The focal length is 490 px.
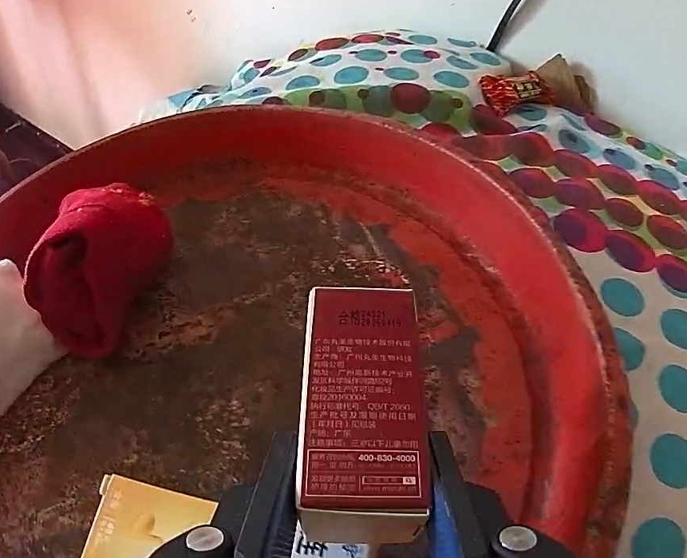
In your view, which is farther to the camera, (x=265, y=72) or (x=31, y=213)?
(x=265, y=72)

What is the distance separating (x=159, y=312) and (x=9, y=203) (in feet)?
0.40

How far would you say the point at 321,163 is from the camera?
27.2 cm

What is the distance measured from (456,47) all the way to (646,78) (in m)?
0.15

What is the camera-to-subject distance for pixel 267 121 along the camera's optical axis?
0.873ft

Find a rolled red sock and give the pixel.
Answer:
(95, 267)

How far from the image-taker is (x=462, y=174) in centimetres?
22.2

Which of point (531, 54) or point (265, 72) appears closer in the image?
point (531, 54)

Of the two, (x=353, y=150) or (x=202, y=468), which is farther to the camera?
(x=353, y=150)

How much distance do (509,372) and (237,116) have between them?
0.652 feet

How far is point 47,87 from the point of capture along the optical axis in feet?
3.89

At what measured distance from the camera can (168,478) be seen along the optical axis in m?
0.16

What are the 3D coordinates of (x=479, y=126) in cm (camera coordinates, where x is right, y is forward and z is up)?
(8.9, 30.7, 10.2)

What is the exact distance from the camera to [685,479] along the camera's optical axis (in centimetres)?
14.5

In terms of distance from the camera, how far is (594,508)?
4.41 inches

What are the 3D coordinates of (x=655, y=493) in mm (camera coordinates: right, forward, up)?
(117, 143, -78)

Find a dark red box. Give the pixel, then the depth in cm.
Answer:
(362, 402), 10.2 cm

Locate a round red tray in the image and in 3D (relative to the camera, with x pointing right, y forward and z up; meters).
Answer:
(570, 290), at (0.083, 0.166, -0.003)

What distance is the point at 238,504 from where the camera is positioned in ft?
0.28

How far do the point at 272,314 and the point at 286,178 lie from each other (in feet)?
0.32
